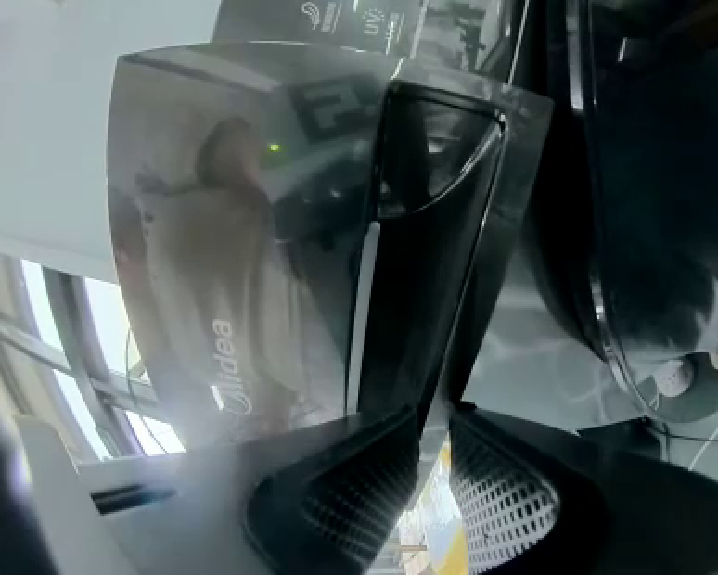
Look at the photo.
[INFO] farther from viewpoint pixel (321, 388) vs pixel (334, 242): pixel (321, 388)
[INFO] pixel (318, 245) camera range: 4.3in
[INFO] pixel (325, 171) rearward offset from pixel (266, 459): 1.1in
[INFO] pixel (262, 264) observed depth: 4.6in
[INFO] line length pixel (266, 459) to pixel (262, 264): 2.8in
